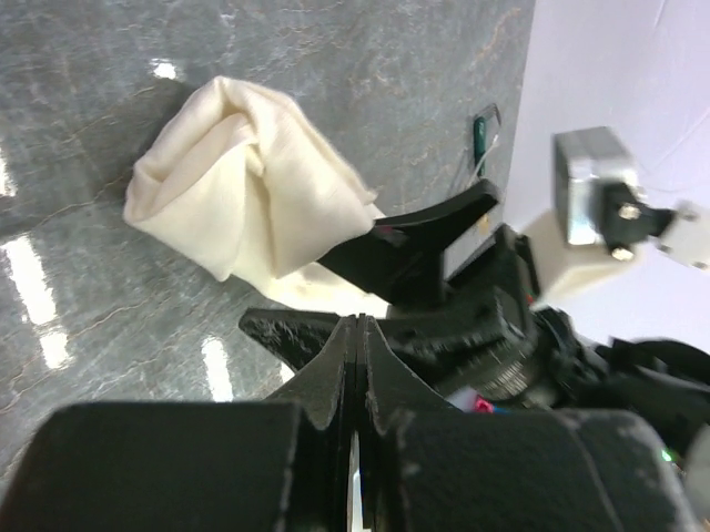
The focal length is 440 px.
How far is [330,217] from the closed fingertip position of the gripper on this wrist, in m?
0.077

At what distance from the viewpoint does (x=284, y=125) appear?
202 mm

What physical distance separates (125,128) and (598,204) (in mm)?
194

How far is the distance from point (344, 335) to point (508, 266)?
0.349 feet

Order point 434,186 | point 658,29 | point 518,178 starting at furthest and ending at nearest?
point 518,178 → point 658,29 → point 434,186

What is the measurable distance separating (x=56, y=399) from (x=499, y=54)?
59.1cm

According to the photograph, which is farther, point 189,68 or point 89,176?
point 189,68

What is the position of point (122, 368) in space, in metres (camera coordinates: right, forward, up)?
(-0.113, 0.203, -0.047)

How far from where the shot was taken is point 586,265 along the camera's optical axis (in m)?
0.180

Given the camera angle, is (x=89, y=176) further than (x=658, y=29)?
No

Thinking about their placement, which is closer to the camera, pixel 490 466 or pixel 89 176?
pixel 490 466

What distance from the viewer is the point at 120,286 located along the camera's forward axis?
0.634 feet

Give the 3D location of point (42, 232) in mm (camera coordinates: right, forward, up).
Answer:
(-120, 161, 13)

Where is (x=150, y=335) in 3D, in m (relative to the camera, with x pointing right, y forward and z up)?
(-0.104, 0.212, -0.033)

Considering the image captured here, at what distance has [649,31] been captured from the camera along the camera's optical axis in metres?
0.615

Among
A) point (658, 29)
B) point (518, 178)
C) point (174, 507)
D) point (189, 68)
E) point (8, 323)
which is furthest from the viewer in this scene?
point (518, 178)

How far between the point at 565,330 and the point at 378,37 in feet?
0.794

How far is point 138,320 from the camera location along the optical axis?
20.5 centimetres

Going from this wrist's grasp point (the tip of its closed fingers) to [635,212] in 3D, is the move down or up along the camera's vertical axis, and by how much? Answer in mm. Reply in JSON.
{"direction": "up", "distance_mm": 40}

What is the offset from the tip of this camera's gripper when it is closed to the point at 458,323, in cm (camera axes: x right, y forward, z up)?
(4.0, 2.4, -0.3)

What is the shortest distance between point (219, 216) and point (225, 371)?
113 millimetres

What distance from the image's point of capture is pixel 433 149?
449 millimetres

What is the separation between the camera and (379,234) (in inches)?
9.56

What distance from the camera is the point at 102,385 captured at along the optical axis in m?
0.197

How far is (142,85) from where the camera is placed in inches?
7.09

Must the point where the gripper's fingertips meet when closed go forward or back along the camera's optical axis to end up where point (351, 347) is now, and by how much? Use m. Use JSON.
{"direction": "back", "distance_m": 0.038}

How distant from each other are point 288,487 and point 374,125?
333 millimetres
